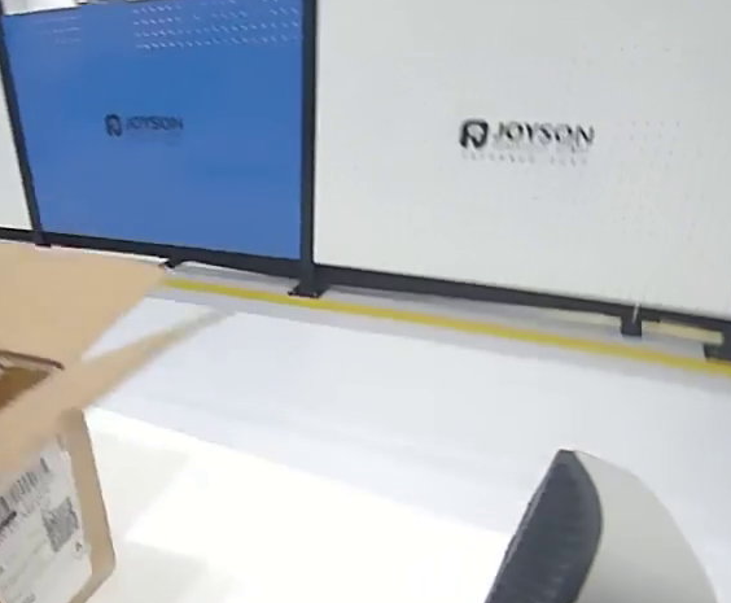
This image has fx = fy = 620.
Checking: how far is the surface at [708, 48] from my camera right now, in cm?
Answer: 212.7 centimeters.
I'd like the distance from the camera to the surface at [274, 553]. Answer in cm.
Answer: The surface at [274, 553] sits about 40.8 centimeters away.
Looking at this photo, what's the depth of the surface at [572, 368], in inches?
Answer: Depth: 82.7 inches.
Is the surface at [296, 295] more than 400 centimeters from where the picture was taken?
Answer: no
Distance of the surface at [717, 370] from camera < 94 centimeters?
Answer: no
